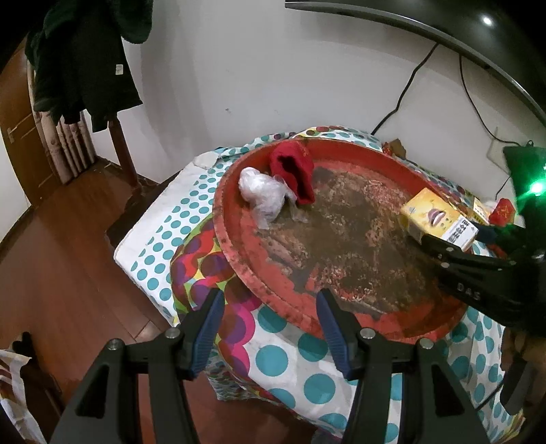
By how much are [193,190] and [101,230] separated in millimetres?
1072

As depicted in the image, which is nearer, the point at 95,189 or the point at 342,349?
the point at 342,349

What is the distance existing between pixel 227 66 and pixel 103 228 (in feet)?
4.06

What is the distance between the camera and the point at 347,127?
16.48 inches

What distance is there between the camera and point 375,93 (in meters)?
0.35

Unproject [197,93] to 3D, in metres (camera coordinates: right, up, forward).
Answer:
(-0.254, 0.505, 0.585)

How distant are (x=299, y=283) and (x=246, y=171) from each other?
0.14 meters

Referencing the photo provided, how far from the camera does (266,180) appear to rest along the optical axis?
0.735ft

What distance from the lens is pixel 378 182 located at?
0.31 meters

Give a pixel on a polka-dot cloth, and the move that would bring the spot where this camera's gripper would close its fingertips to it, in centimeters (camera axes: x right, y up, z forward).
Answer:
[280, 359], offset (0.8, -5.9, 0.9)

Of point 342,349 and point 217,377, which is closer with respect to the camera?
point 342,349

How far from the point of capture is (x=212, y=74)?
509 mm

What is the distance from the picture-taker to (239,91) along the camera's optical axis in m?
0.52

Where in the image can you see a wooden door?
(20, 137)

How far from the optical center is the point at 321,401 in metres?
0.12

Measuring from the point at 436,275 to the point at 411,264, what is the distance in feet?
0.14

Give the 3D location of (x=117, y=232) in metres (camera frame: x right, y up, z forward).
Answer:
(-0.369, 0.008, 0.411)

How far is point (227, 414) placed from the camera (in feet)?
1.77

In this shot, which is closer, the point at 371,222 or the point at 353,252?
the point at 353,252
